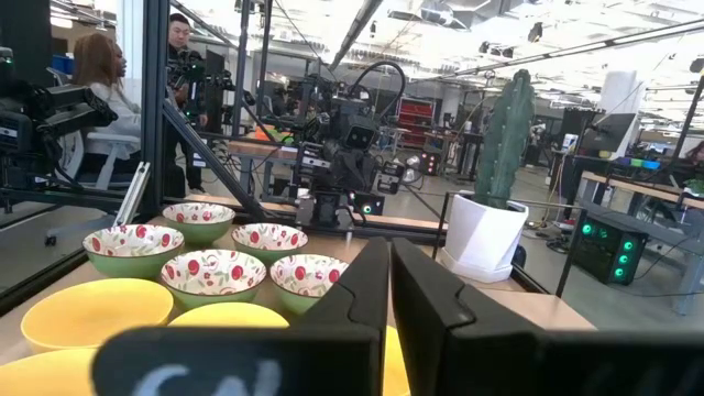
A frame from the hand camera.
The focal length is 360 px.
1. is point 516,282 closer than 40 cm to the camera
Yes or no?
No.
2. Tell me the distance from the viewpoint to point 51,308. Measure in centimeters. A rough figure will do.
36
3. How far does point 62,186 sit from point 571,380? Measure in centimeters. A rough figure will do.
109
